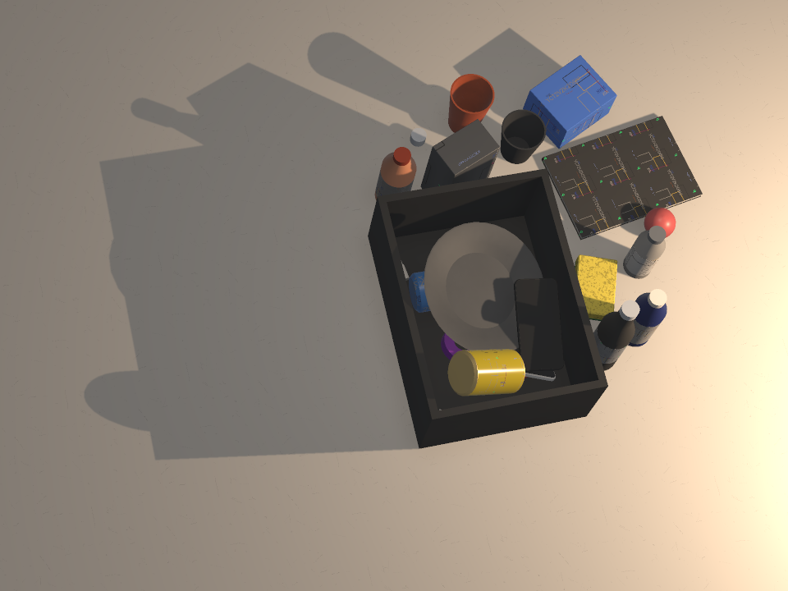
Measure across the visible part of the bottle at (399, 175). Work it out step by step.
Physical size ≈ 5.8 cm
Opposite edges: (380, 171), (413, 179)
Size in the image = √((413 - 380)² + (179 - 171)²) = 34 px
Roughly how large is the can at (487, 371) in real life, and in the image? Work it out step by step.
Physical size ≈ 12.6 cm
Opposite edges: (448, 374), (524, 370)
Size in the image = √((524 - 448)² + (374 - 370)²) = 76 px
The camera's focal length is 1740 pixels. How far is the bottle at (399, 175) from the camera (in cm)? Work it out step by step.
Depth = focal length × physical size / size in the image = 1740 × 5.8 / 34 = 296.8 cm
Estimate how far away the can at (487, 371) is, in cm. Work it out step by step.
Depth = focal length × physical size / size in the image = 1740 × 12.6 / 76 = 288.5 cm
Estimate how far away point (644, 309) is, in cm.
294.5
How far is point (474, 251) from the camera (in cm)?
293.8
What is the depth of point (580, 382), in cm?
296.1
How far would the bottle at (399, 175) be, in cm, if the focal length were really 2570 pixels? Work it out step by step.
Depth = focal length × physical size / size in the image = 2570 × 5.8 / 34 = 438.4 cm
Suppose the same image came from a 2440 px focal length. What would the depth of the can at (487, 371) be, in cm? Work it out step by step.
Depth = focal length × physical size / size in the image = 2440 × 12.6 / 76 = 404.5 cm
